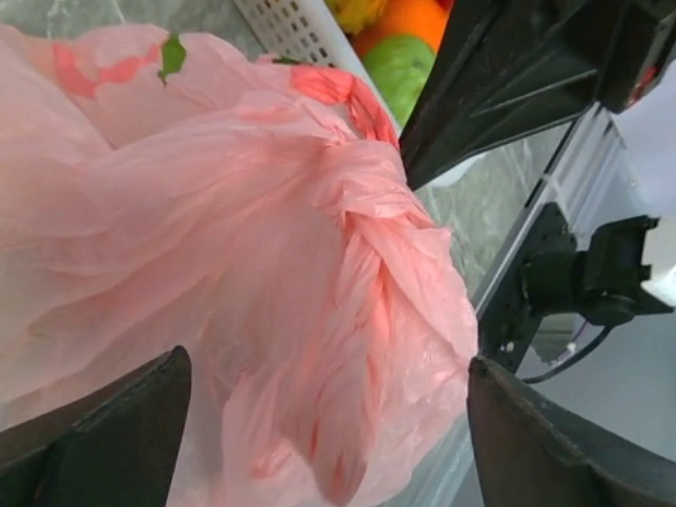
(1) What's the distance to the bag @ column 220, row 249 from the camera position?
Solution: From the viewpoint of this photo, the bag @ column 220, row 249 is 20.9 cm away.
(2) Need the closer of point column 232, row 29 and point column 591, row 83 to the camera.
Solution: Weighing point column 232, row 29 against point column 591, row 83 for camera distance, the nearer is point column 591, row 83.
(3) If I drew a straight line from point column 232, row 29 to point column 597, row 300, how long would it be?
Solution: Going straight from point column 232, row 29 to point column 597, row 300 covers 37.4 cm.
(4) Between the bag @ column 220, row 249 and point column 137, row 207, how far is it?
Solution: Taking depth into account, point column 137, row 207 and the bag @ column 220, row 249 are 3.1 cm apart.
(5) how far away is point column 320, row 405 from the camera in this shot
Solution: Point column 320, row 405 has a depth from the camera of 16.5 cm.
